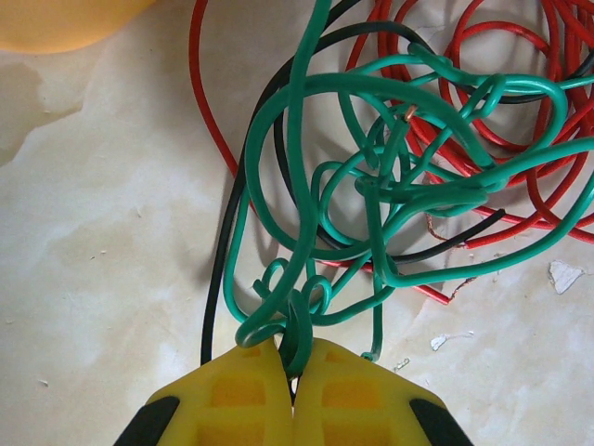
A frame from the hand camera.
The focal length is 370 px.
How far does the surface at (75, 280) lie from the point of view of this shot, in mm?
113 millimetres.
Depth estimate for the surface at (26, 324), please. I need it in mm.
109 millimetres.
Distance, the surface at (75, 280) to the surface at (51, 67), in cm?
7.1 centimetres.
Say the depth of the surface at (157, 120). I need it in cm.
12.5 centimetres.
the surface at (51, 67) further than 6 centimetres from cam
Yes.
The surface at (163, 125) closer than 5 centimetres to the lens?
No.
